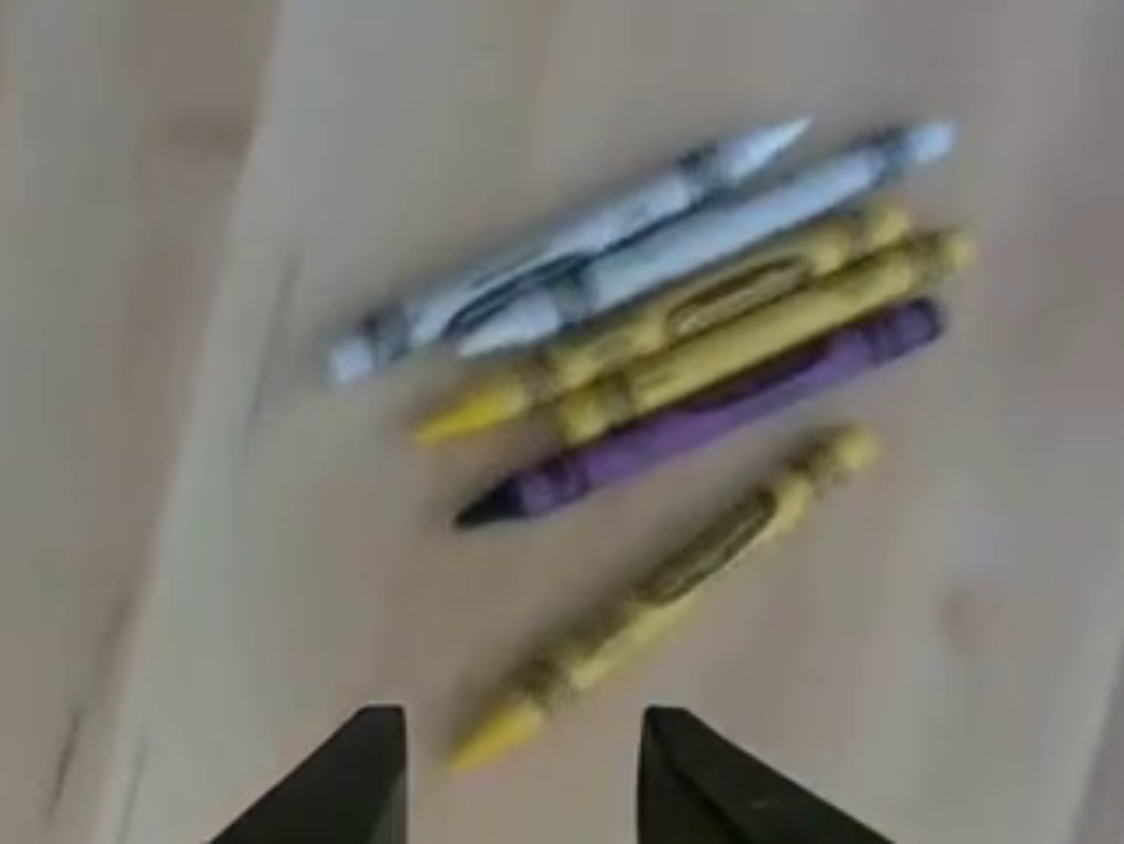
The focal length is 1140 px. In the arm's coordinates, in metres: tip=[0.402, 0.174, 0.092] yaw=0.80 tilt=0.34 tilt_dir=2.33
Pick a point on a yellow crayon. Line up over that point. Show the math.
Yellow crayon: pixel (597, 646)
Going straight down, the gripper lands at: (491, 680)
Error right in the picture ≈ 0.018 m
Error up in the picture ≈ 0.007 m
Picture right, in the arm's axes = (cos(yaw), sin(yaw)) = (cos(0.80), sin(0.80)) = (0.697, 0.717)
Picture up, in the arm's axes = (-sin(yaw), cos(yaw)) = (-0.717, 0.697)
Move = error right · picture right + error up · picture up = 0.018 · (0.697, 0.717) + 0.007 · (-0.717, 0.697) = (0.008, 0.018) m
Target = tip + move = (0.402, 0.174) + (0.008, 0.018) = (0.410, 0.192) m
Distance to move = √(0.008² + 0.018²) = 0.01970 m
Lined up before moving (within 0.02 m)? 0.01970 < 0.02, so yes
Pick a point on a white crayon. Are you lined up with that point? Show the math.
White crayon: pixel (432, 313)
Going straight down, the gripper lands at: (491, 680)
Error right in the picture ≈ -0.010 m
Error up in the picture ≈ 0.062 m
Picture right, in the arm's axes = (cos(yaw), sin(yaw)) = (cos(0.80), sin(0.80)) = (0.697, 0.717)
Picture up, in the arm's axes = (-sin(yaw), cos(yaw)) = (-0.717, 0.697)
Move = error right · picture right + error up · picture up = -0.010 · (0.697, 0.717) + 0.062 · (-0.717, 0.697) = (-0.051, 0.036) m
Target = tip + move = (0.402, 0.174) + (-0.051, 0.036) = (0.351, 0.210) m
Distance to move = √((-0.051)² + 0.036²) = 0.062 m
Lined up (within 0.02 m)? 0.062 ≥ 0.02, so no
